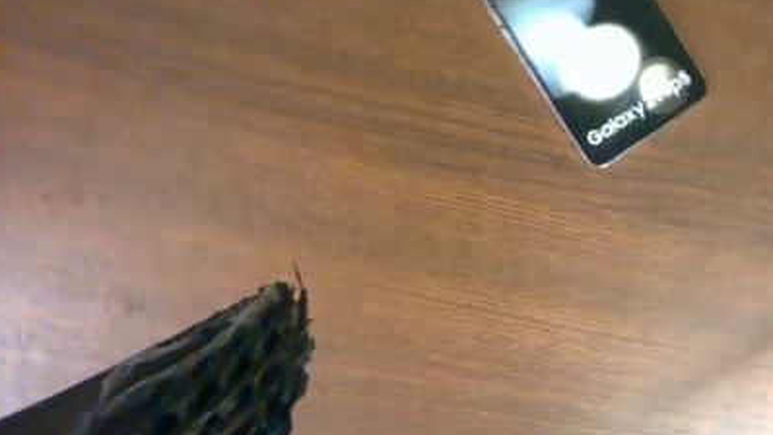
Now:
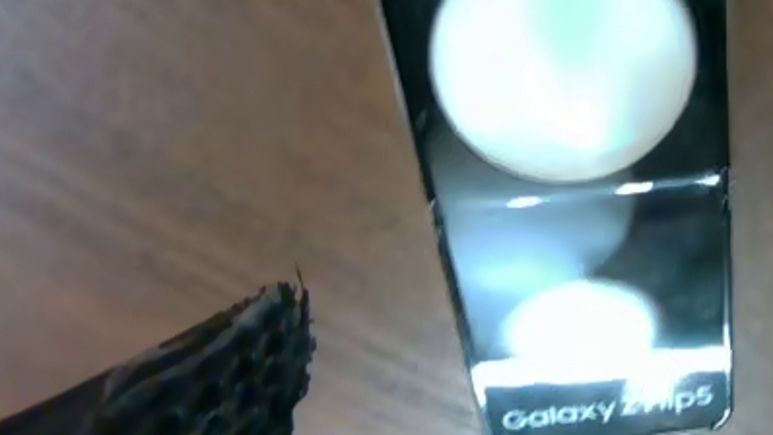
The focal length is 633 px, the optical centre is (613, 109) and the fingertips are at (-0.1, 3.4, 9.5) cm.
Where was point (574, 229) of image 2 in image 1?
[568, 1]
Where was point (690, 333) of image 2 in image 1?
[656, 42]
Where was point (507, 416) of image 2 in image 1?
[589, 136]
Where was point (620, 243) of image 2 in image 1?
[594, 1]
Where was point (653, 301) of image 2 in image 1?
[627, 28]
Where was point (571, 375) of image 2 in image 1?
[608, 87]
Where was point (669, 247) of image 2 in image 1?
out of view
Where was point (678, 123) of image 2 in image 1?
out of view
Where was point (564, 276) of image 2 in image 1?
[577, 29]
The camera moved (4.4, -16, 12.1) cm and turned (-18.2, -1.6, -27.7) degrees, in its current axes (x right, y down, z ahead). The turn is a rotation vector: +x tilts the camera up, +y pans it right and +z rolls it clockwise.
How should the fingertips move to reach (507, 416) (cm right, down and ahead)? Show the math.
Same point in image 1: (589, 136)
Lens distortion: small
Corrected for the turn = (589, 136) rotated by (18.2, 1.6, 27.7) degrees = (645, -72)
Disparity in y = -72 - 416 = -488 px
Pixels from centre = -72 - 109 = -181 px
Depth = (focal length · move down - pixels from centre · move ahead) / disparity = (633 · (-16) - (-181) · 12.1) / (-488) = (-10128 - (-2190.1)) / (-488) = -7937.9 / (-488) = 16.3 cm
Right of the camera = (x - centre x) · depth / focal length = (507 - 613) · 16.3 / 633 = -2.7 cm
Down from the camera = (y - centre y) · depth / focal length = (416 - 109) · 16.3 / 633 = 7.9 cm
From the fingertips = (right, down, depth) - fingertips = (-2.7, 7.9, 16.3) - (-0.1, 3.4, 9.5) = (-2.6, 4.5, 6.8) cm
Would closing now pinch that exact spot? no
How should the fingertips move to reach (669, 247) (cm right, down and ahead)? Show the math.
Same point in image 1: out of view, so can't triangulate
Depth by eye ≈ 15.6 cm
Right of the camera = (x - centre x) · depth / focal length = (669 - 613) · 15.6 / 633 = 1.4 cm
Down from the camera = (y - centre y) · depth / focal length = (247 - 109) · 15.6 / 633 = 3.4 cm
From the fingertips = (right, down, depth) - fingertips = (1.4, 3.4, 15.6) - (-0.1, 3.4, 9.5) = (1.5, 0.0, 6.1) cm
Would closing now pinch that exact spot? no
